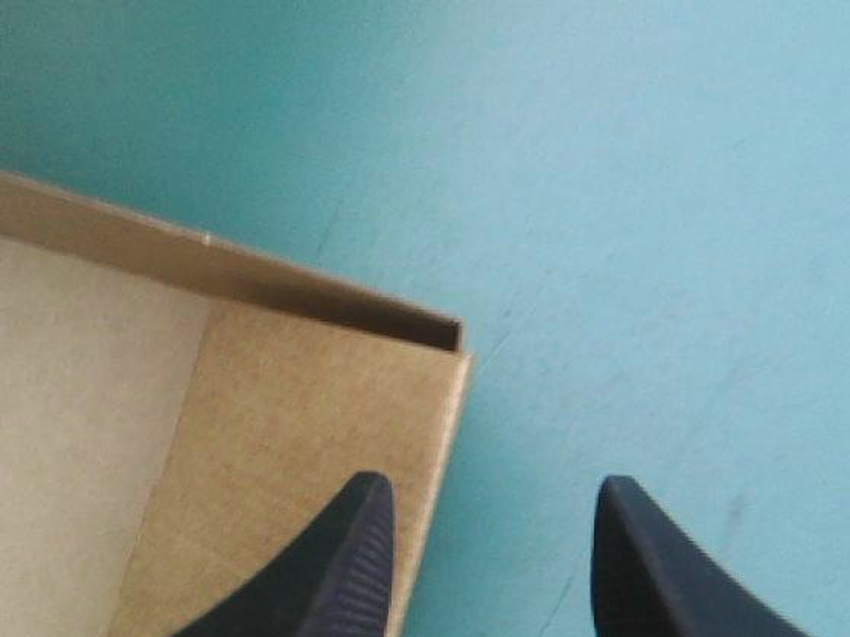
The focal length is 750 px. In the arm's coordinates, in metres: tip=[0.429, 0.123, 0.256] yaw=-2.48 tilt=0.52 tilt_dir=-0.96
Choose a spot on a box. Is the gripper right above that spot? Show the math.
Box: pixel (198, 387)
Where the gripper would land: (471, 483)
Gap right in the picture ≈ -0.103 m
Gap up in the picture ≈ 0.033 m
Picture right, in the arm's axes = (cos(yaw), sin(yaw)) = (cos(-2.48), sin(-2.48)) = (-0.789, -0.614)
Picture up, in the arm's axes = (-sin(yaw), cos(yaw)) = (0.614, -0.789)
Move = gap right · picture right + gap up · picture up = -0.103 · (-0.789, -0.614) + 0.033 · (0.614, -0.789) = (0.102, 0.037) m
New position = tip + move = (0.429, 0.123) + (0.102, 0.037) = (0.531, 0.160) m
Distance to move = √(0.102² + 0.037²) = 0.109 m
Lined up (within 0.02 m)? 0.109 ≥ 0.02, so no
